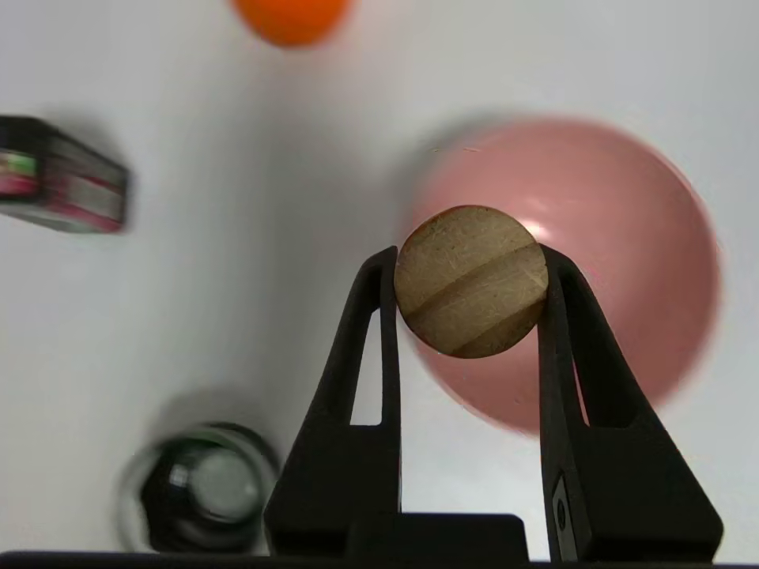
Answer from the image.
> gripper aperture needed for the tan wooden knob? Give it in m. Return JSON.
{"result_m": 0.031}
> Say the depth of the tan wooden knob. Give it in m. Return JSON.
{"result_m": 0.105}
